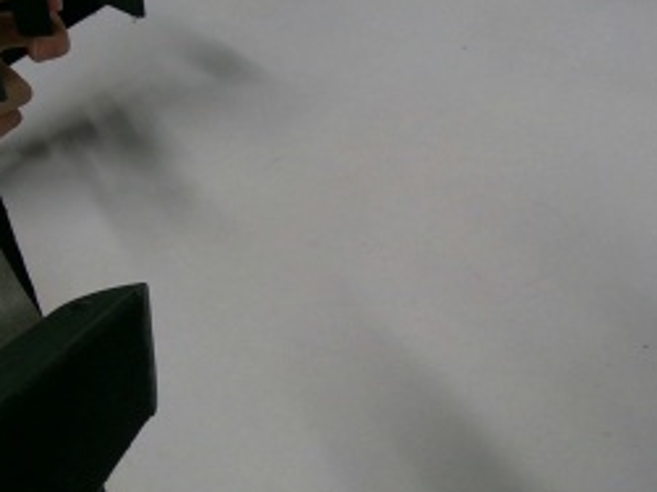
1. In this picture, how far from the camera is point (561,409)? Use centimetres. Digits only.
16
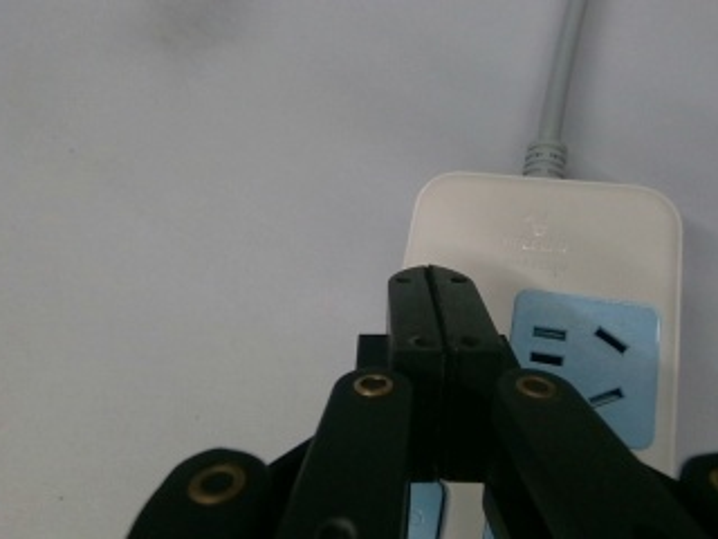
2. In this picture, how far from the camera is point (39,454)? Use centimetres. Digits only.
18
